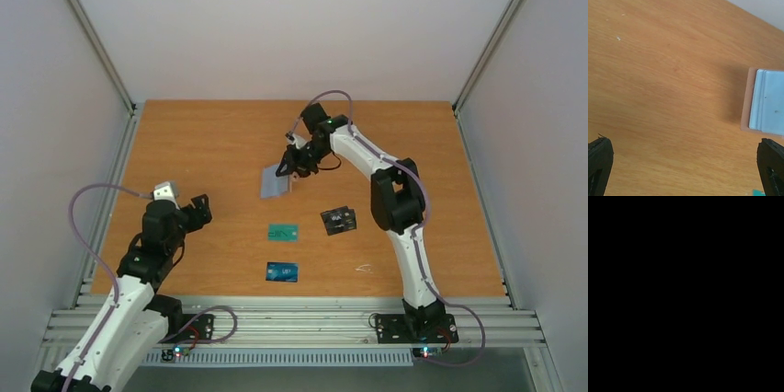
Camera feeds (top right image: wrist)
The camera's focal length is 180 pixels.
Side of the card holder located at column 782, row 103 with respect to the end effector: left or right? Right.
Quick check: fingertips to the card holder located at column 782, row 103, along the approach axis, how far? 0.149 metres.
